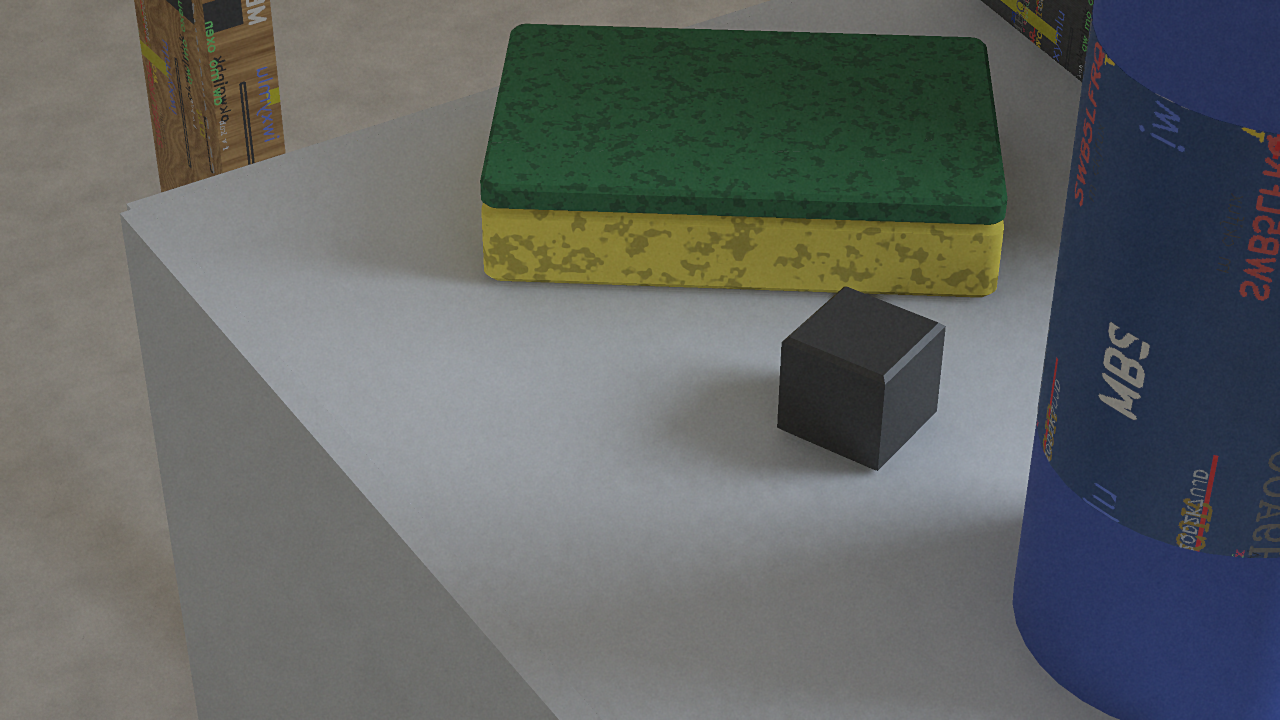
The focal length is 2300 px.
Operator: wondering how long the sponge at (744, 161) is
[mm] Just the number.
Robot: 107
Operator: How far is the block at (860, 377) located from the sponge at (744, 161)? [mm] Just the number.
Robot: 71
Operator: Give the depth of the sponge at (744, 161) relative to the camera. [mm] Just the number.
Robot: 476
